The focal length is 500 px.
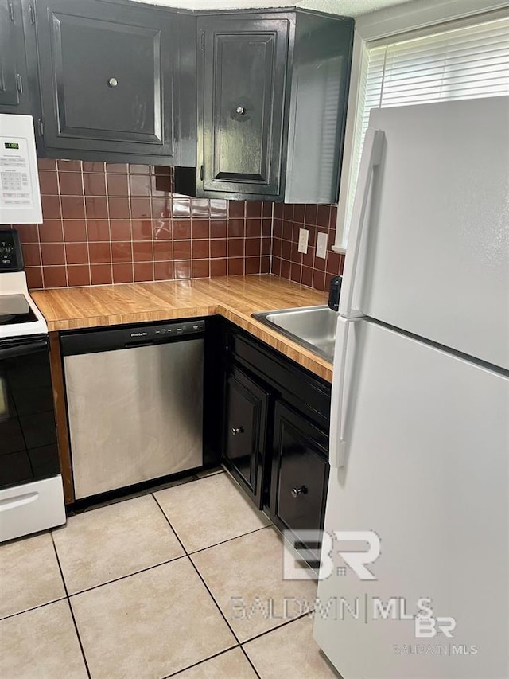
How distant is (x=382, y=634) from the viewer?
1.31 meters

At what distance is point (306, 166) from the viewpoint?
2336 mm

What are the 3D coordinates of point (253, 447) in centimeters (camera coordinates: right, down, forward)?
(-1, 49, 224)

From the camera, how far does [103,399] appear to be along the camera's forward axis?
218 cm

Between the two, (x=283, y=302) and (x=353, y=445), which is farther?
(x=283, y=302)

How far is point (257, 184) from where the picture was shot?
2.34 meters

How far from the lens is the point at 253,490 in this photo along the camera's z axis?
2.30 metres

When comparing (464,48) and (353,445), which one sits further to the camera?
(464,48)

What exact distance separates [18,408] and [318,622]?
1.36 meters

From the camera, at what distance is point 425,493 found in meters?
1.14

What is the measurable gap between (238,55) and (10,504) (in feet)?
7.05

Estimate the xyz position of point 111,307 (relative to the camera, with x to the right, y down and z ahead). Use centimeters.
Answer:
(-63, -14, 219)

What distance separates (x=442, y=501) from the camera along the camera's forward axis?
43.1 inches

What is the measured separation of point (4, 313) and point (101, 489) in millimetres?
908

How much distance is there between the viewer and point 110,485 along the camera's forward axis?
7.64ft

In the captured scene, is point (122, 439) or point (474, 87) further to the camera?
point (122, 439)

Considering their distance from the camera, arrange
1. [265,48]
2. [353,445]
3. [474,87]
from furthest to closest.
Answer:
[265,48]
[474,87]
[353,445]

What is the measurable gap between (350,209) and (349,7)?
82 cm

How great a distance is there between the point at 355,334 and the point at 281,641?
1.17m

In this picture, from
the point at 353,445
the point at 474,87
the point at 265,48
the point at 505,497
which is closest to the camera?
the point at 505,497

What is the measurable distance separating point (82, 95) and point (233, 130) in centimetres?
65

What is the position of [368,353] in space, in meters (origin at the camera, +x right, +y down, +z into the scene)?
(0.28, 0.04, 1.23)

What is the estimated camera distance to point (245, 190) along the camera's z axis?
235 cm
